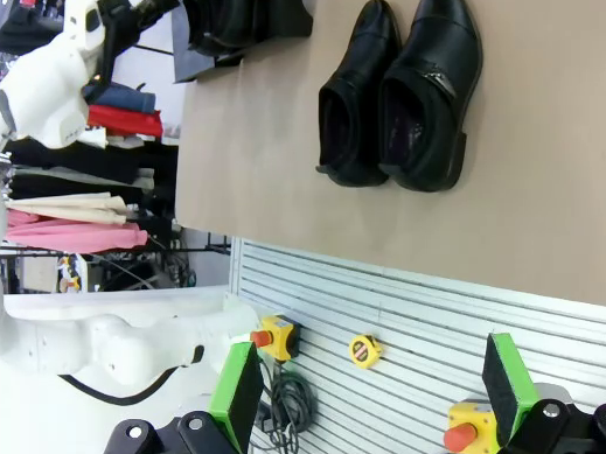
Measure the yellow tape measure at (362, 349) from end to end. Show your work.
True size ≈ 5.9 cm
Edges: (353, 339), (375, 362)
Size in the image = √((375 - 353)² + (362 - 339)²) = 32 px
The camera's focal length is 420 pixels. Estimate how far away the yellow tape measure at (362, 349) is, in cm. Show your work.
Distance from the camera = focal length × true size / size in the image = 420 × 5.9 / 32 = 77.4 cm
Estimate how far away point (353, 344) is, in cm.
76.7
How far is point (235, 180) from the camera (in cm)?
83.2
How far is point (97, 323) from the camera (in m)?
0.734
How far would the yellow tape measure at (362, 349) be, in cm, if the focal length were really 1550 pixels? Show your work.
Distance from the camera = focal length × true size / size in the image = 1550 × 5.9 / 32 = 285.8 cm
